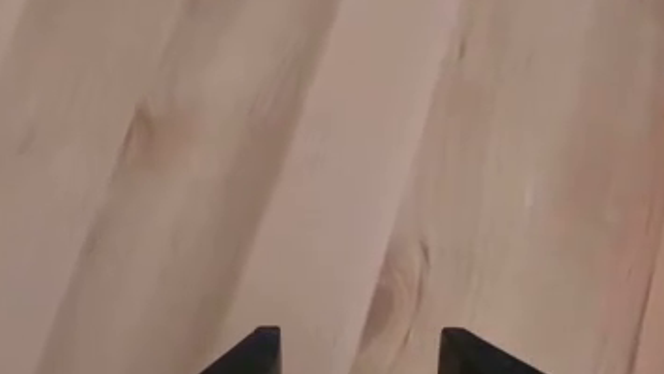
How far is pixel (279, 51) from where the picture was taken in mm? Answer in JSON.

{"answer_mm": 211}

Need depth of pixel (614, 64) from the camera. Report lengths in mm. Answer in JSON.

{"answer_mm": 230}

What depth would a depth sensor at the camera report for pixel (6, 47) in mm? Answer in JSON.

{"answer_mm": 196}

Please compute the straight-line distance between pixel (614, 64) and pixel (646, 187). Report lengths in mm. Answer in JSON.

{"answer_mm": 47}

